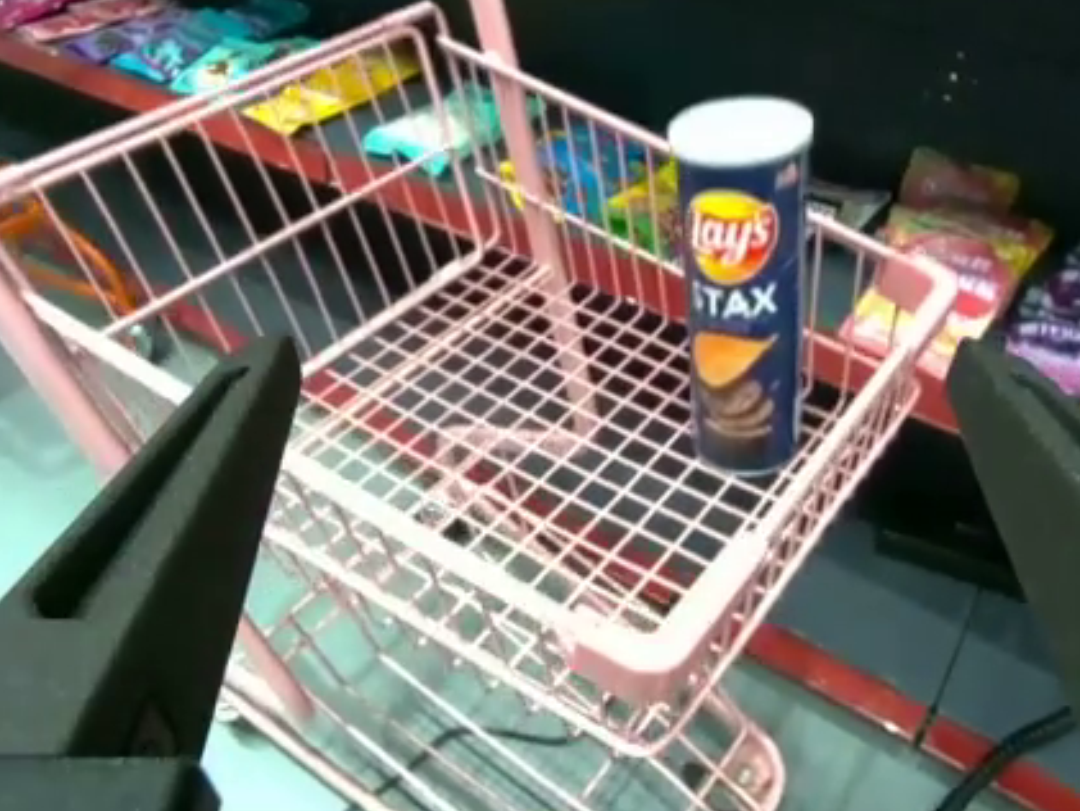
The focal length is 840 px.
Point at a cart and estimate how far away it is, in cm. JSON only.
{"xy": [640, 655], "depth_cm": 29.0}
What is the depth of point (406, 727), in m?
1.005
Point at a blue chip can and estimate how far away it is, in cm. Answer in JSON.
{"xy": [740, 286], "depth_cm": 41.4}
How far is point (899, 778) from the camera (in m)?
0.947
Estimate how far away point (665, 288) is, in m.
0.777
